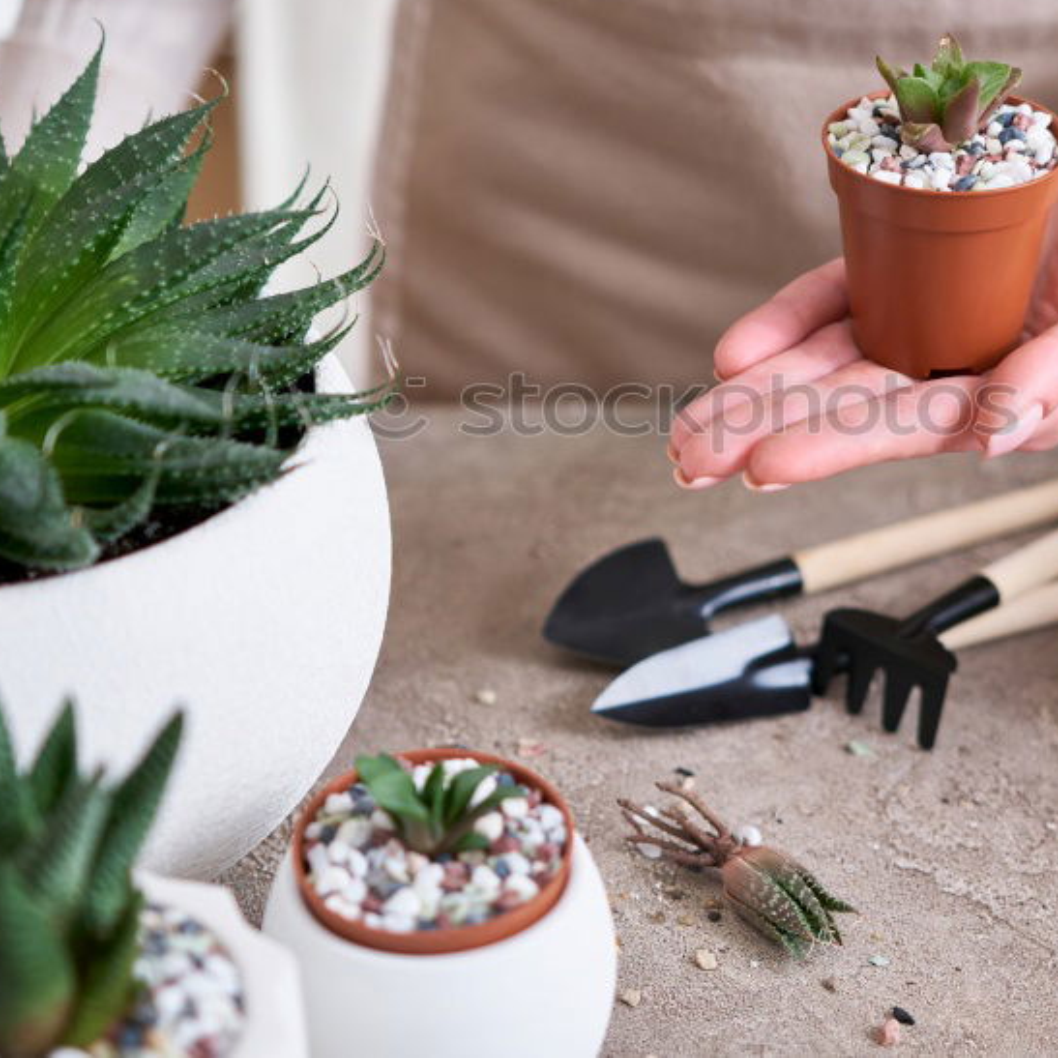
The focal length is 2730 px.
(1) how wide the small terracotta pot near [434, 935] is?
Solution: Roughly 58 mm
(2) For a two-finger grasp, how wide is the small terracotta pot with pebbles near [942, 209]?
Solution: Roughly 55 mm
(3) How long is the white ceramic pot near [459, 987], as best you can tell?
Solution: Roughly 65 mm
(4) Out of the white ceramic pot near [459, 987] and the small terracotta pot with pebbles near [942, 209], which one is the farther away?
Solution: The small terracotta pot with pebbles
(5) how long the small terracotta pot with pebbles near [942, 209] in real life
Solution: Roughly 90 mm
